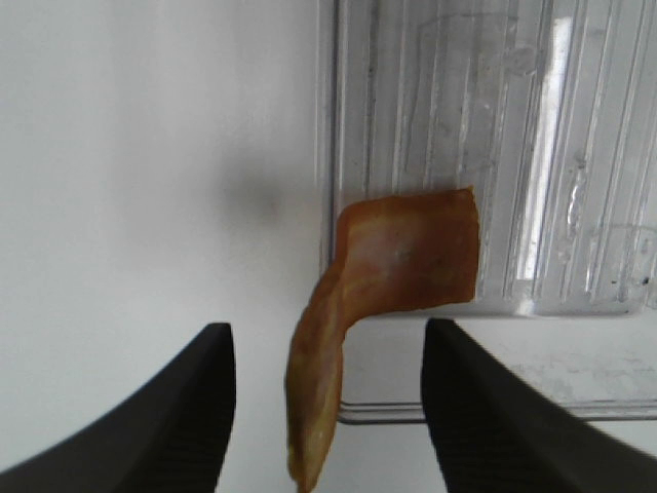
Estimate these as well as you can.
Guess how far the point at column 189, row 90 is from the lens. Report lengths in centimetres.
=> Its depth is about 16.4 cm.
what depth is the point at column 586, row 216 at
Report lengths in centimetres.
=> Somewhere near 18.4 cm.
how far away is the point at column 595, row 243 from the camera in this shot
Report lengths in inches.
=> Somewhere near 7.4 in.
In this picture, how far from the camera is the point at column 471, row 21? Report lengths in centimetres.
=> I'd estimate 16.3 cm.
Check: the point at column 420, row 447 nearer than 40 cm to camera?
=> yes
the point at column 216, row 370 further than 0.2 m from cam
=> no
